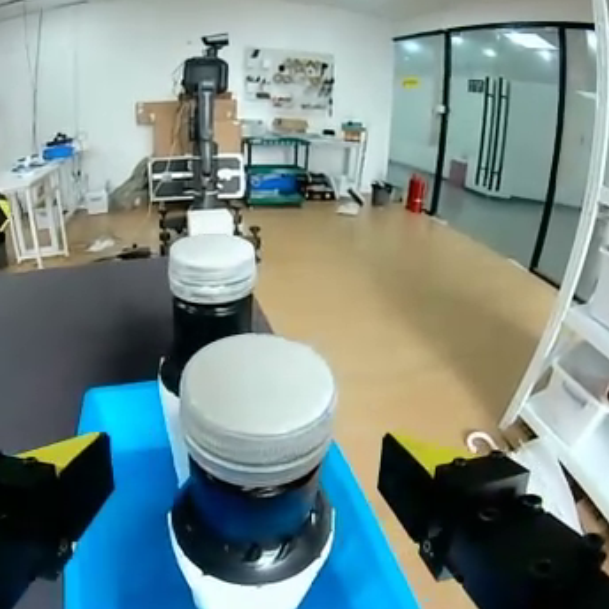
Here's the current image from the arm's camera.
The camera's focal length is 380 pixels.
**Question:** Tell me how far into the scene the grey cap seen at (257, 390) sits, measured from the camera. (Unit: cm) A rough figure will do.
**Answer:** 8 cm

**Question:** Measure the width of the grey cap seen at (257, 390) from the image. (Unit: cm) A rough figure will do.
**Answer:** 3 cm

